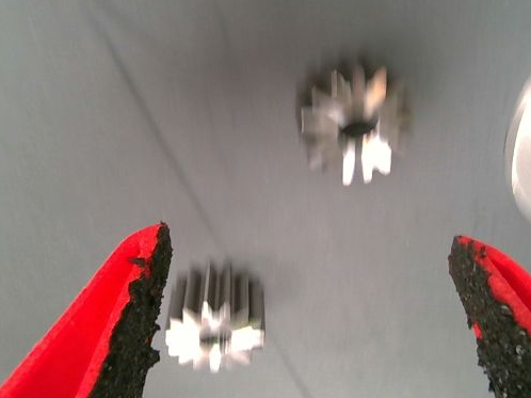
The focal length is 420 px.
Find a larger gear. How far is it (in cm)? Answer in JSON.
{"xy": [213, 323], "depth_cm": 20.7}
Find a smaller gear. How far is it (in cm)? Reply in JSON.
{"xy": [353, 123], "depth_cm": 18.2}
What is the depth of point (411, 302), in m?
0.255
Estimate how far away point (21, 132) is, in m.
0.175
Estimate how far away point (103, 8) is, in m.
0.151
